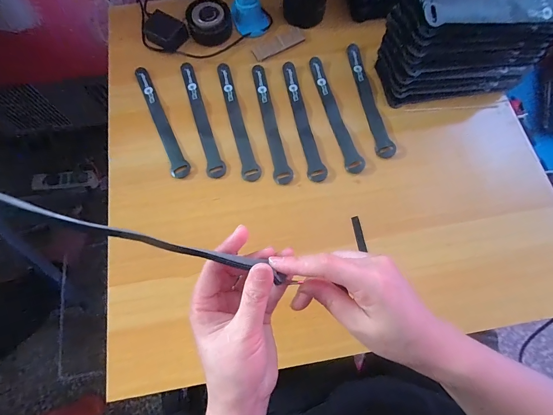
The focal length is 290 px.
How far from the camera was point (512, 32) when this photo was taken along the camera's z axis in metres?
0.38

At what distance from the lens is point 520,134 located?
1.367 feet

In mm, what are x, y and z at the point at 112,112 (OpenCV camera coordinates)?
(-250, -145, 443)

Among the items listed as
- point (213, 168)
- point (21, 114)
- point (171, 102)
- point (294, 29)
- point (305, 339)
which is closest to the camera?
point (305, 339)

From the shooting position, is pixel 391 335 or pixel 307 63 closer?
pixel 391 335

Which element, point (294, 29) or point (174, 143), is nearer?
point (174, 143)

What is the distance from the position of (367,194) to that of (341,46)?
0.27 m

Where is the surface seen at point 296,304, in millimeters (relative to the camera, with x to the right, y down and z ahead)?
(17, 82, 247)

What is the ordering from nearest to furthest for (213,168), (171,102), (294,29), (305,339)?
(305,339)
(213,168)
(171,102)
(294,29)

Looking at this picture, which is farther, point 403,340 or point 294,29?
point 294,29

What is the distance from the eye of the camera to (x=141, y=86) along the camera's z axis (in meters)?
0.46

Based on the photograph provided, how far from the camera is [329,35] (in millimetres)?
501

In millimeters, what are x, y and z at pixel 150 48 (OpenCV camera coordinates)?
(-216, -273, 499)

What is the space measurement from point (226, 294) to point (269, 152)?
230 mm

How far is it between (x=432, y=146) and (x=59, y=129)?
105.6cm

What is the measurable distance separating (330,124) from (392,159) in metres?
0.10

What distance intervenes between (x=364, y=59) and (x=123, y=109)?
1.286ft

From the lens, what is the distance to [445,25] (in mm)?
350

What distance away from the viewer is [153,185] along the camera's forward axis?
40.2 centimetres

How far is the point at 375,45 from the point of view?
1.580ft

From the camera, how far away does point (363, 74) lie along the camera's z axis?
0.47 metres

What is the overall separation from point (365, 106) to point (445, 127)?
0.383 feet

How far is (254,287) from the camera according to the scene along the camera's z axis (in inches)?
8.17
